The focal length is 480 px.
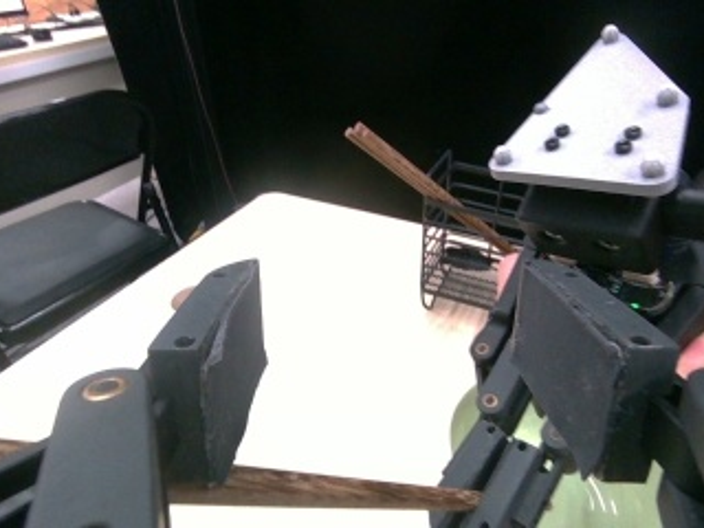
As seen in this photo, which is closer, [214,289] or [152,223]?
[214,289]

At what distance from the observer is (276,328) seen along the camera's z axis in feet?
1.55

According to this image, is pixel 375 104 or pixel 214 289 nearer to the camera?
pixel 214 289

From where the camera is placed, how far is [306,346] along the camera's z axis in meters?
0.45

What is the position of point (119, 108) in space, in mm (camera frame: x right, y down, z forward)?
(-433, -290, 873)

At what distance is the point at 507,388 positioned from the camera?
17.0 centimetres

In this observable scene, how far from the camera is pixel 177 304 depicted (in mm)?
503

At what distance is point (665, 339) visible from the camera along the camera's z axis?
69 mm

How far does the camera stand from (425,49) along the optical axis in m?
1.03

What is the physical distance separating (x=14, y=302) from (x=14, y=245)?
22.7cm

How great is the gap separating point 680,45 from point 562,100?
0.84 m

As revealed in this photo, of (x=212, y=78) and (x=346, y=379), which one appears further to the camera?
(x=212, y=78)

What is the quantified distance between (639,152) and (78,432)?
150 mm

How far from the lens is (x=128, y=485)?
0.05m

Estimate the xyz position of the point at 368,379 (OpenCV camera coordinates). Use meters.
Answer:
(0.014, 0.101, 0.416)

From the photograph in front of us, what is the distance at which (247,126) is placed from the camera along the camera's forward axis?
4.728 ft

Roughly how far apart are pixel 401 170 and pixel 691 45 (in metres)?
0.72
